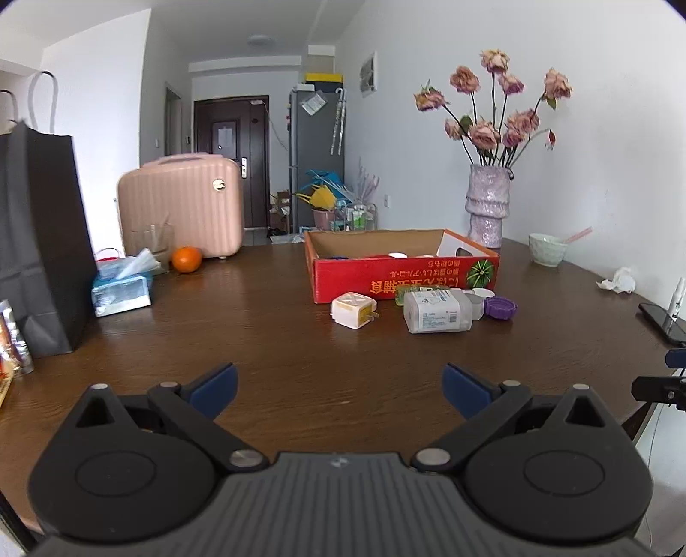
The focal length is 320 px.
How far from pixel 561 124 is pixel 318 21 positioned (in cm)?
294.1

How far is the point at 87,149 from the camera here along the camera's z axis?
194.7 centimetres

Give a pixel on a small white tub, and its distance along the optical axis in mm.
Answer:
[480,300], 437 mm

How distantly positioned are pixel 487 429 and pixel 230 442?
0.062m

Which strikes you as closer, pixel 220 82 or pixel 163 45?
pixel 163 45

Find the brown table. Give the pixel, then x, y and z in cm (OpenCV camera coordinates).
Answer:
(266, 334), at (-9.3, 6.0, 38.8)

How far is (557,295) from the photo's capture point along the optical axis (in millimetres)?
512

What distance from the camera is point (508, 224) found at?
99.2 centimetres

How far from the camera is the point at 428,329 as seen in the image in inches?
15.13

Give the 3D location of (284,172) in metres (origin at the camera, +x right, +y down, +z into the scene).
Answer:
(-0.833, -1.686, 4.486)

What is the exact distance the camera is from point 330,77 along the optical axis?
283.7cm

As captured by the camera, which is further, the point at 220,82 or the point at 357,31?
the point at 220,82

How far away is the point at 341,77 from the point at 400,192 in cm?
186.5

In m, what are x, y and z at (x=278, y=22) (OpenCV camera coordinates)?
(-0.665, -2.795, 2.485)

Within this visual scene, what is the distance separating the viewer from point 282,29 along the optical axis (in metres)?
2.683

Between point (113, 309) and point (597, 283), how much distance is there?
95.2cm

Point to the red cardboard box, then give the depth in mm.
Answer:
(403,278), 481 mm

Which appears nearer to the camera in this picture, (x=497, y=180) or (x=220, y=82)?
(x=497, y=180)

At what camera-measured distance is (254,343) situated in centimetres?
36.8

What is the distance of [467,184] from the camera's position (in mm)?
1228
